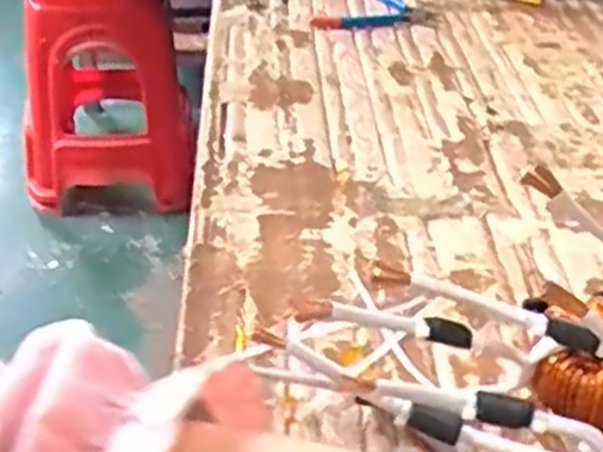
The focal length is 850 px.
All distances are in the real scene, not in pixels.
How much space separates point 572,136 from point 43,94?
3.293 ft

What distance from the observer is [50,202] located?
1.736 m

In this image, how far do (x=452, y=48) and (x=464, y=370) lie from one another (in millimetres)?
459

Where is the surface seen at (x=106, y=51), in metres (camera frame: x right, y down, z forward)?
(-0.380, -0.339, 1.653)

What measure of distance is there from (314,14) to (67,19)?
0.697 metres

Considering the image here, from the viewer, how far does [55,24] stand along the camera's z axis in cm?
146.8

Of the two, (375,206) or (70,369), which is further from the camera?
(375,206)

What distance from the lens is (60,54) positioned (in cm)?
150.9

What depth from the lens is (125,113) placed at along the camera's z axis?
1861mm

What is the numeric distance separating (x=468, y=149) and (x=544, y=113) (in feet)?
0.344

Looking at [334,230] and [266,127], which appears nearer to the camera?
[334,230]

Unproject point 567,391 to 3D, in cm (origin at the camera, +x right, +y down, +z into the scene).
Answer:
(15.5, 9.6, 49.9)

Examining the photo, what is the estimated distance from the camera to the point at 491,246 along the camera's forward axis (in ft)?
2.121

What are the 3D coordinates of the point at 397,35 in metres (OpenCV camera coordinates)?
(0.101, -0.202, 0.918)

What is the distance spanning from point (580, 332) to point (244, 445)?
0.275 meters

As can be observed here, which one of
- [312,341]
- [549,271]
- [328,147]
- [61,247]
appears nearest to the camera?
[312,341]

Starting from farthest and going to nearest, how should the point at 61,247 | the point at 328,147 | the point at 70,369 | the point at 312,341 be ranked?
the point at 61,247
the point at 328,147
the point at 312,341
the point at 70,369

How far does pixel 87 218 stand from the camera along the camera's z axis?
1717mm

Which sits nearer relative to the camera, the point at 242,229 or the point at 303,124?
the point at 242,229

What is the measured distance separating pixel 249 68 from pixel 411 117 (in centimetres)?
17.2

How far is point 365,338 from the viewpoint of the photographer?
563mm

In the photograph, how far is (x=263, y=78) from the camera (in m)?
0.823

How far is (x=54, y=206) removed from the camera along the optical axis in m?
1.745
